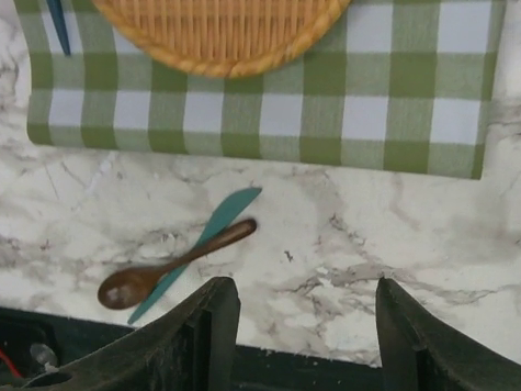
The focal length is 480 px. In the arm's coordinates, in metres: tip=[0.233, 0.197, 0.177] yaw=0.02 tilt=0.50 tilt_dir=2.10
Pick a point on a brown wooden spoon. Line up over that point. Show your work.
Brown wooden spoon: at (126, 287)
Where the gripper would land: (377, 155)
Gap right in the picture: about -0.198 m
Gap up in the picture: about -0.124 m
Picture right, in the arm's axes = (cos(yaw), sin(yaw)) = (cos(0.02), sin(0.02)) = (1.000, 0.020)
Picture up, in the arm's axes = (-sin(yaw), cos(yaw)) = (-0.020, 1.000)
Move = gap right * picture right + gap up * picture up = -0.198 * (1.000, 0.020) + (-0.124) * (-0.020, 1.000) = (-0.196, -0.128) m
Target = tip + move = (0.233, 0.197) + (-0.196, -0.128) = (0.037, 0.069) m
Distance to move = sqrt((-0.196)^2 + (-0.128)^2) = 0.234 m
Lined up before moving (within 0.02 m)? 0.234 >= 0.02, so no
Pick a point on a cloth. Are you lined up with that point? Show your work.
Cloth: at (375, 103)
Where the gripper would land: (377, 155)
Gap right in the picture: about -0.003 m
Gap up in the picture: about 0.028 m
Picture right, in the arm's axes = (cos(yaw), sin(yaw)) = (cos(0.02), sin(0.02)) = (1.000, 0.020)
Picture up, in the arm's axes = (-sin(yaw), cos(yaw)) = (-0.020, 1.000)
Move = gap right * picture right + gap up * picture up = -0.003 * (1.000, 0.020) + 0.028 * (-0.020, 1.000) = (-0.004, 0.028) m
Target = tip + move = (0.233, 0.197) + (-0.004, 0.028) = (0.229, 0.225) m
Distance to move = sqrt((-0.004)^2 + 0.028^2) = 0.028 m
Lined up (within 0.02 m)? 0.028 >= 0.02, so no
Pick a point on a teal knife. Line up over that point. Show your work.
Teal knife: at (242, 197)
Where the gripper would land: (377, 155)
Gap right in the picture: about -0.096 m
Gap up in the picture: about -0.042 m
Picture right, in the arm's axes = (cos(yaw), sin(yaw)) = (cos(0.02), sin(0.02)) = (1.000, 0.020)
Picture up, in the arm's axes = (-sin(yaw), cos(yaw)) = (-0.020, 1.000)
Move = gap right * picture right + gap up * picture up = -0.096 * (1.000, 0.020) + (-0.042) * (-0.020, 1.000) = (-0.095, -0.044) m
Target = tip + move = (0.233, 0.197) + (-0.095, -0.044) = (0.138, 0.153) m
Distance to move = sqrt((-0.095)^2 + (-0.044)^2) = 0.105 m
Lined up before moving (within 0.02 m)? 0.105 >= 0.02, so no
